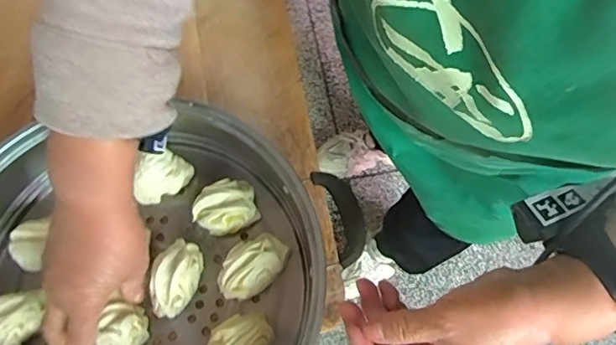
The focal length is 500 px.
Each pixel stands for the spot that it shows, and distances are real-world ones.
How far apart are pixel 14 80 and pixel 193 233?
0.27 meters

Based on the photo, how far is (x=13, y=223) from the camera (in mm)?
479

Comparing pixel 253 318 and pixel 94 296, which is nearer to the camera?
pixel 94 296

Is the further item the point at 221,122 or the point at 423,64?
the point at 221,122

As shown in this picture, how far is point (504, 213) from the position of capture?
596 millimetres

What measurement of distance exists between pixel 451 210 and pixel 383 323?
360mm

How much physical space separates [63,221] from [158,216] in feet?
0.53

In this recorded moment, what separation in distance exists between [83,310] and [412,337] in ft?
0.74

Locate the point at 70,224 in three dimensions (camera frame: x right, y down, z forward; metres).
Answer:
(-0.159, 0.035, 0.334)

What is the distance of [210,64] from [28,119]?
0.662ft

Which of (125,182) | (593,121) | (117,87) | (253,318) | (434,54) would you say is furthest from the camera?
(253,318)

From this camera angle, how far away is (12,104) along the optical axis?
53.6cm

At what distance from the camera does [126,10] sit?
29.2 centimetres

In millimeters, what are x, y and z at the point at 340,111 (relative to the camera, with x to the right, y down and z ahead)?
(90, -170, 1401)

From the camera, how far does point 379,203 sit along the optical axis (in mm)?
1319

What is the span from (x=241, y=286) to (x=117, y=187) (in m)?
0.15

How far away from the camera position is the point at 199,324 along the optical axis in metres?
0.46

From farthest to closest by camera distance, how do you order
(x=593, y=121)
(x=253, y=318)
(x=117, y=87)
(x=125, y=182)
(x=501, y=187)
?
(x=501, y=187), (x=253, y=318), (x=125, y=182), (x=117, y=87), (x=593, y=121)

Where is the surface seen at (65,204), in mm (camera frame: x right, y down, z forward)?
(-159, 21, 329)

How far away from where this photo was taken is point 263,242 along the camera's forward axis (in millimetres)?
448

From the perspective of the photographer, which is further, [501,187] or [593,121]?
[501,187]

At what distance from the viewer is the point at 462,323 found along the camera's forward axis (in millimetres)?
290

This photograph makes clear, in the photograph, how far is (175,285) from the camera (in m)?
0.43
